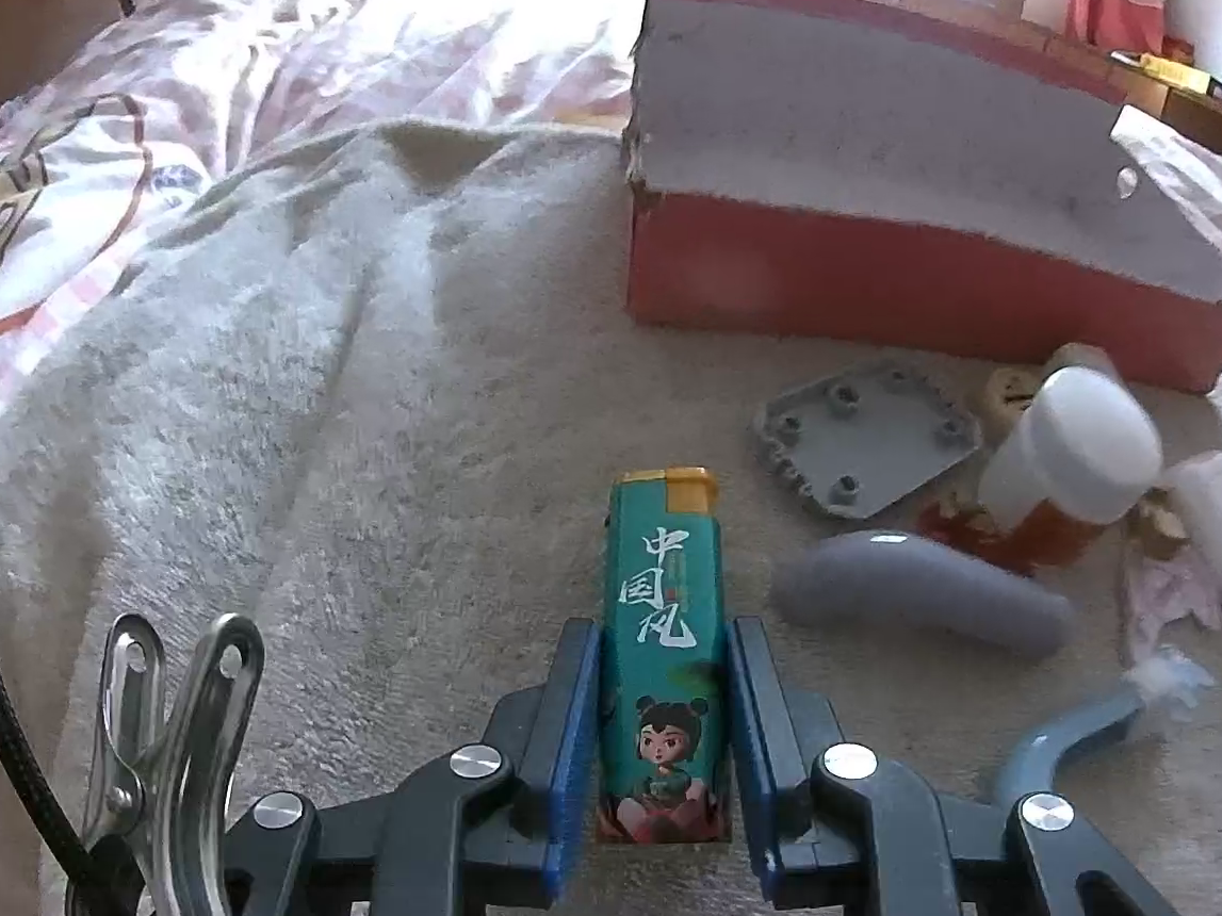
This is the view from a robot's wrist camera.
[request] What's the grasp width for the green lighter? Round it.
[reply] 2 centimeters
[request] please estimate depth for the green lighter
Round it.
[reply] 12 centimeters
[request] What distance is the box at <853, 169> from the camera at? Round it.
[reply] 30 centimeters
